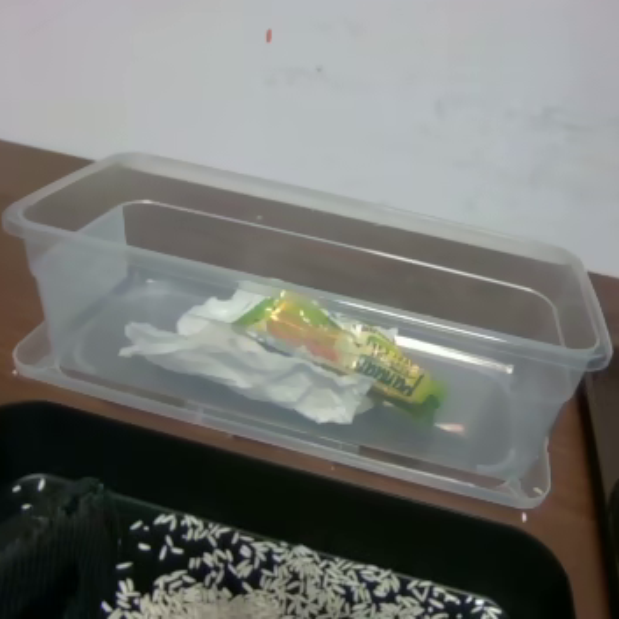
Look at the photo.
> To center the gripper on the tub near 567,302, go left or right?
Right
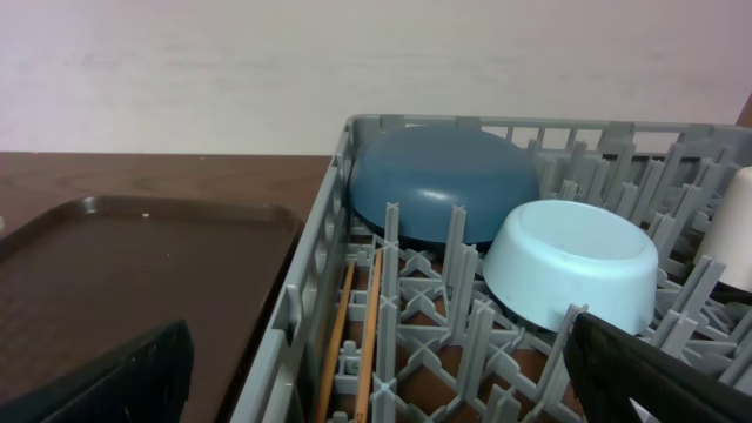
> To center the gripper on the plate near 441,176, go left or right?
Right
